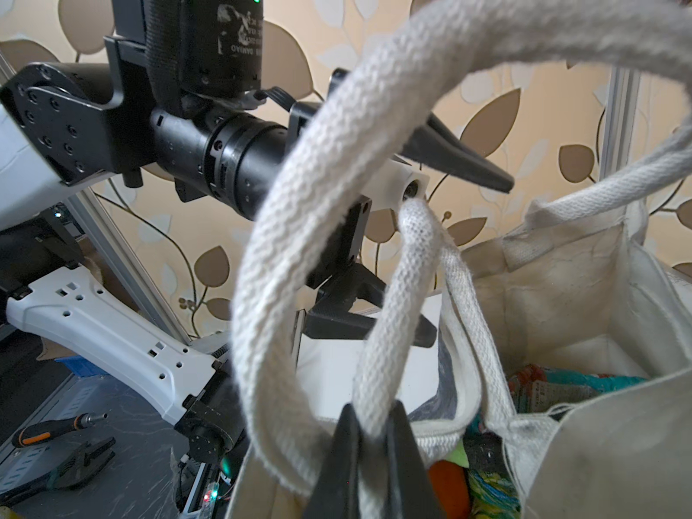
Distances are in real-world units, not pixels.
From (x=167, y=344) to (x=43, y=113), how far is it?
24.9cm

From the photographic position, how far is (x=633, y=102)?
0.484m

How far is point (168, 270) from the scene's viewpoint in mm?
656

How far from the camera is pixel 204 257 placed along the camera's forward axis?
64.4 centimetres

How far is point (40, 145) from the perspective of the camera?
18.4 centimetres

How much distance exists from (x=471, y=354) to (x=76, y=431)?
0.746 meters

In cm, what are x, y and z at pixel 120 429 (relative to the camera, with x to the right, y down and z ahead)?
(-39.6, 28.2, 56.8)

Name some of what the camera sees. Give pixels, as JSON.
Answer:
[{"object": "teal packet", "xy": [577, 382]}]

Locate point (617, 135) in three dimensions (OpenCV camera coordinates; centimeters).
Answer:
(53.6, -23.0, 51.7)

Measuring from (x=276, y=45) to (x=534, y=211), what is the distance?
1.610 ft

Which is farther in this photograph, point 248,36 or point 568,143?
point 568,143

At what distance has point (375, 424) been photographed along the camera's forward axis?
3.02 inches

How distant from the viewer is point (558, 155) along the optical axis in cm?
55.7

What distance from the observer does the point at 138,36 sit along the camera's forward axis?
0.147 metres

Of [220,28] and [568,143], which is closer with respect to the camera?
[220,28]

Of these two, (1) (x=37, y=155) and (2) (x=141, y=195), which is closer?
(1) (x=37, y=155)

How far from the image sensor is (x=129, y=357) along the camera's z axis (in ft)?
1.104

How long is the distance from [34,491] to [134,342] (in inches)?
15.00
